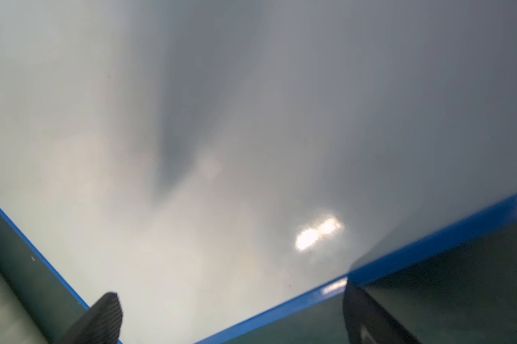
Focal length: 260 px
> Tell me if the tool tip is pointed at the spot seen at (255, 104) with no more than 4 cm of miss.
No.
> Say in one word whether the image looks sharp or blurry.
Blurry
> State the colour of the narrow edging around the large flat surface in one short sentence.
The edging is blue.
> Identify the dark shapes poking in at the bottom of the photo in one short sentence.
They are probably the tips of the gripper's fingers.
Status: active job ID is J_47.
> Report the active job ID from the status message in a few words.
Job ID J_47
